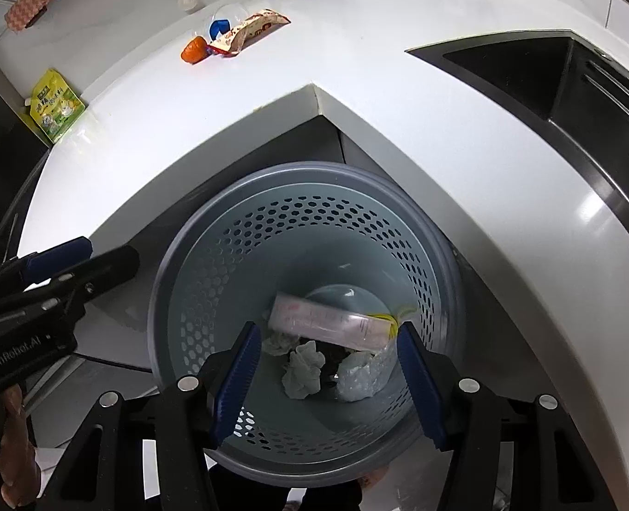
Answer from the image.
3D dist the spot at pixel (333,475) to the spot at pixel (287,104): 10.9 inches
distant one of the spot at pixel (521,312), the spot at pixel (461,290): the spot at pixel (461,290)
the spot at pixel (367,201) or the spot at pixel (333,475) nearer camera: the spot at pixel (333,475)
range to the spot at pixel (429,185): 5.6 inches
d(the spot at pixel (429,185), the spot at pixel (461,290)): 2.9 inches
